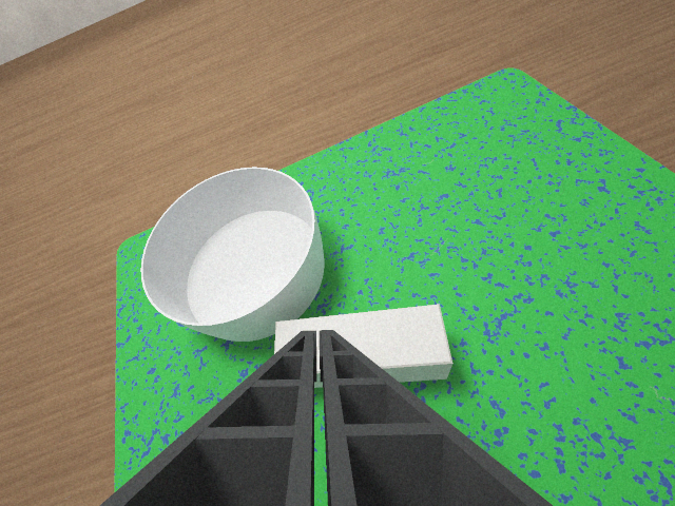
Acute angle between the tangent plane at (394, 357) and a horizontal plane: 0°
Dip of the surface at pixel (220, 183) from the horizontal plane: 87°
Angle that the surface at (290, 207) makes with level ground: 81°
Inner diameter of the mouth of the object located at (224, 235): 10.7 centimetres
